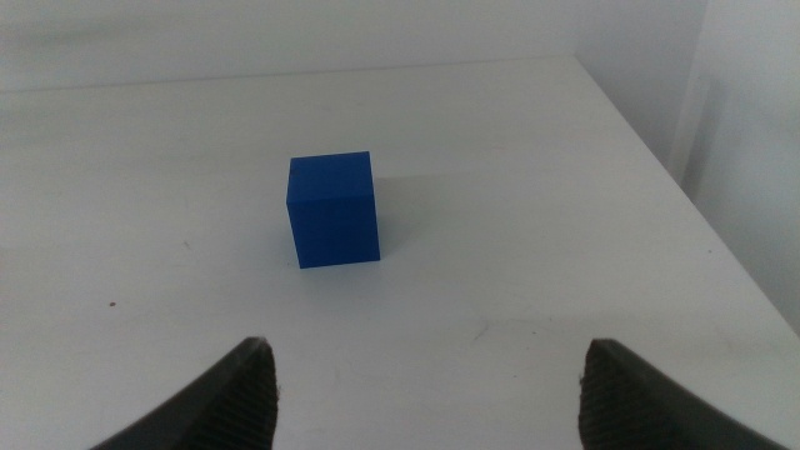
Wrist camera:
<question>Would the gripper have to move left or right to meet the blue cube?</question>
<answer>left</answer>
<question>How far is it, along the gripper's heading, from the fingertips to the blue cube? Answer in m. Round it.</question>
<answer>0.21 meters</answer>
